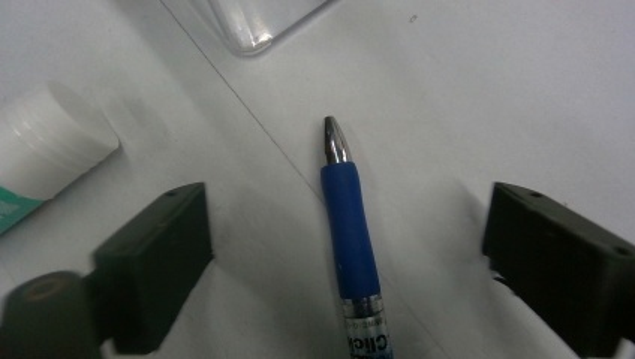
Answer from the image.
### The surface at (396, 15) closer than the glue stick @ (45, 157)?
no

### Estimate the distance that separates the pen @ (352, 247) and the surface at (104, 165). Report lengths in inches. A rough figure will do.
It comes to 3 in.

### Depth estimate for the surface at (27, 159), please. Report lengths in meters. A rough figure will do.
It's about 0.09 m away.

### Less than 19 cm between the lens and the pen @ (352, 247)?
yes

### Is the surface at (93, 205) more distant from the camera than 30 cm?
no

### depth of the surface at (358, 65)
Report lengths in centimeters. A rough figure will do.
I'd say 11 cm.

